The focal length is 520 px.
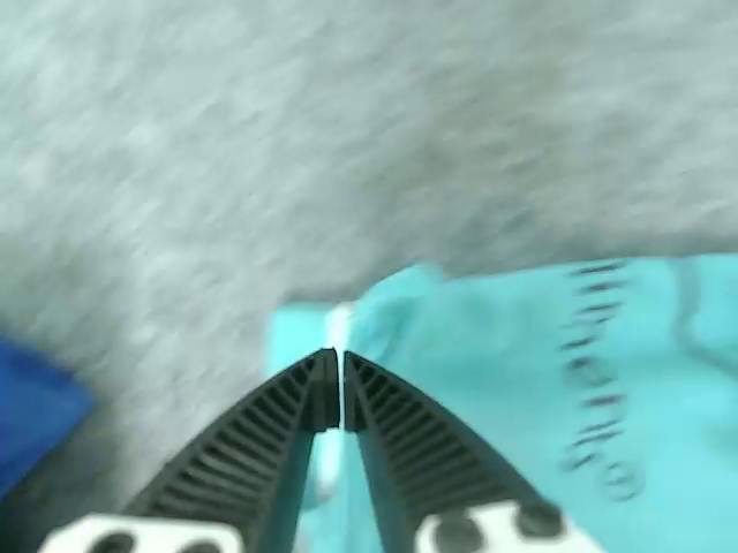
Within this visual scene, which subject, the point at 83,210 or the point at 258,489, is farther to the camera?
the point at 83,210

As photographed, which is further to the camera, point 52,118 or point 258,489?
point 52,118

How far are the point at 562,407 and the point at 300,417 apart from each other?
9.5 centimetres

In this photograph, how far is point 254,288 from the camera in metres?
0.166

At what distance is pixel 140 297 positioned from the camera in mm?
165

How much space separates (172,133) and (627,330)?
0.500 feet

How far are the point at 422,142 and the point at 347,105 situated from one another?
0.084ft

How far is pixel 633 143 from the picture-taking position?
165mm

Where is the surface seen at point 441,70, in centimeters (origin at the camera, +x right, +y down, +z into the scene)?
(2.3, -6.3, 15.9)

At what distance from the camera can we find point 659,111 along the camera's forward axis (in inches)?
6.45

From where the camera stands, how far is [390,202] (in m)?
0.165

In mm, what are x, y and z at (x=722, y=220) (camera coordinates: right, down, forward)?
(115, -19, 169)

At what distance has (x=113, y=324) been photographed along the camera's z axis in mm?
166

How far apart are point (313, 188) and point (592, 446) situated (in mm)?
120

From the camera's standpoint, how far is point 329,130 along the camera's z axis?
0.161 metres

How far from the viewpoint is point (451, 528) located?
7.3 cm

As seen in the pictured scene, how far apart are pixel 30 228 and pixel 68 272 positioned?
1.7 centimetres

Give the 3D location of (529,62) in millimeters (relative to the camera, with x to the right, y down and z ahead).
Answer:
(50, -66, 160)

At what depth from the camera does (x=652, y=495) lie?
16.6 centimetres

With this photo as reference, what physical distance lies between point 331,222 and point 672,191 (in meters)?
0.110
